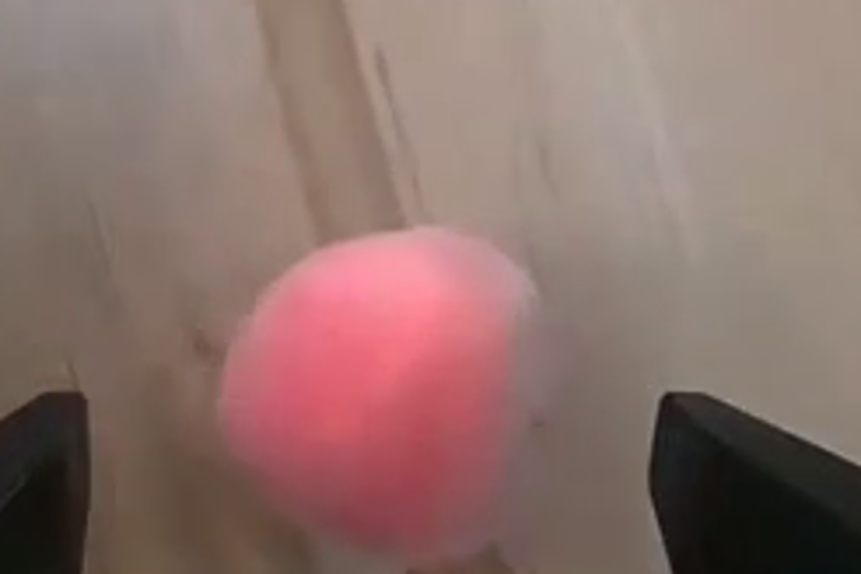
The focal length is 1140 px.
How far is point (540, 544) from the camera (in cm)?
12.5
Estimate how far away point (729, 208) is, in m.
0.13
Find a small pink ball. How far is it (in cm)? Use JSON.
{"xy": [379, 393], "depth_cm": 10.2}
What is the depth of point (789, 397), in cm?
13.1
